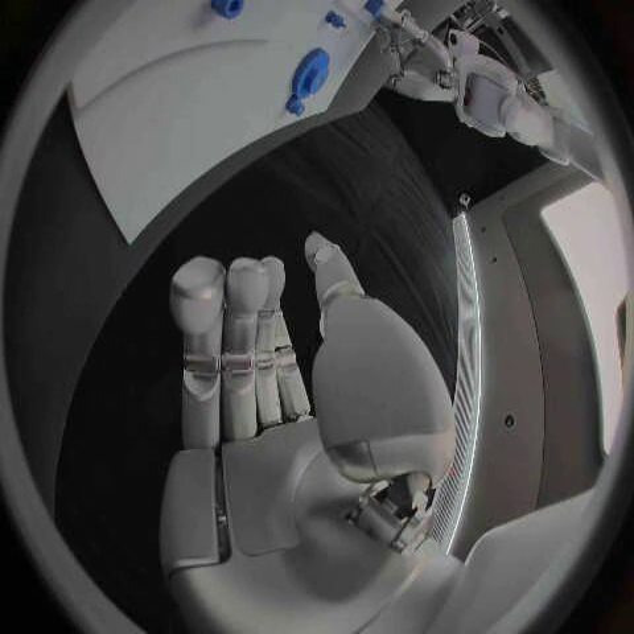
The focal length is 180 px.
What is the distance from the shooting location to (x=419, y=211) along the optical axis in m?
1.33

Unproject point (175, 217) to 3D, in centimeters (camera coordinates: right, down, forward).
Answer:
(-15.7, -9.1, 15.7)

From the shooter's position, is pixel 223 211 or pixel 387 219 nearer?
pixel 223 211

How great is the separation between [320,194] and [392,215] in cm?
59.3

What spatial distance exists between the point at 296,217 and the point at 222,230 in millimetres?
298

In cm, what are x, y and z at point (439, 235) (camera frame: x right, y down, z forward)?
(133.1, -67.9, 151.2)

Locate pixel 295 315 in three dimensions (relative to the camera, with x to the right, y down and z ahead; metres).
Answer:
(-0.057, -0.005, 0.607)

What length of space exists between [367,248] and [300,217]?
37.7 cm

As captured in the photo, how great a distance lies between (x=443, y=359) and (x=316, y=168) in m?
1.32

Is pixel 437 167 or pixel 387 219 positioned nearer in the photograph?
pixel 387 219

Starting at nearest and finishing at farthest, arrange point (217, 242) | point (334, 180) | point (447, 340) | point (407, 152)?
point (217, 242), point (334, 180), point (447, 340), point (407, 152)

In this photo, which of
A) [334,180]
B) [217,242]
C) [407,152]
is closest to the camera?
[217,242]

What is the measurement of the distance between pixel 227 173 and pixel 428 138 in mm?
2609

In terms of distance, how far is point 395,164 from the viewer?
1302mm

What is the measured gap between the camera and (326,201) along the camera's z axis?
0.78 metres

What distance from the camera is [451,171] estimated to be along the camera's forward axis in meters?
1.65

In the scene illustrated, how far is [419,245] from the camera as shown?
1.19 m

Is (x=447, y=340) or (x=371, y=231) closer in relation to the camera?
(x=371, y=231)

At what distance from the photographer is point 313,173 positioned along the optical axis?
0.77 m

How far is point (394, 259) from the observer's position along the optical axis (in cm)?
96.7

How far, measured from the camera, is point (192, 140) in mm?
98

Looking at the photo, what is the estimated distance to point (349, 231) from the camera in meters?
0.82

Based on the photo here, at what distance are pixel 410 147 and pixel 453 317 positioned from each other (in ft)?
6.00
